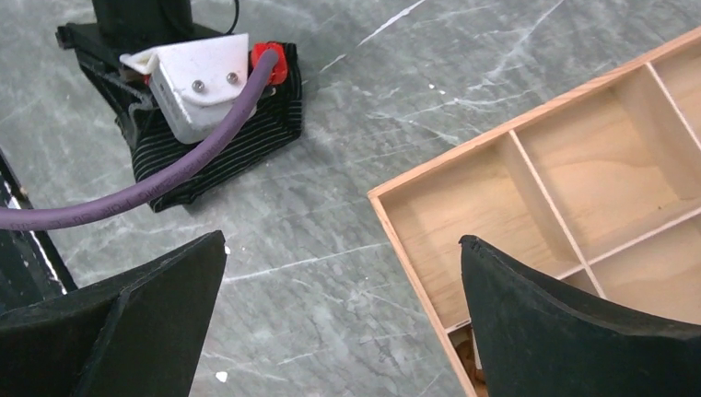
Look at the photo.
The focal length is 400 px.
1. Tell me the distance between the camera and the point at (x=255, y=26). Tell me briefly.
Its depth is about 365 millimetres.
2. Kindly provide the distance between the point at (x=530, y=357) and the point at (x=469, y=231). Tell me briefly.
Close to 247 millimetres.
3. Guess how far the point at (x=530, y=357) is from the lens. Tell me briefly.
Roughly 88 millimetres.
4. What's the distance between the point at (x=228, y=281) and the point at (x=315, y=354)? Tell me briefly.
Approximately 97 millimetres.
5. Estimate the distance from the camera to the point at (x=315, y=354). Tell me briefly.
Close to 336 millimetres.
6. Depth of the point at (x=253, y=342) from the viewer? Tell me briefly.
341 millimetres, roughly.
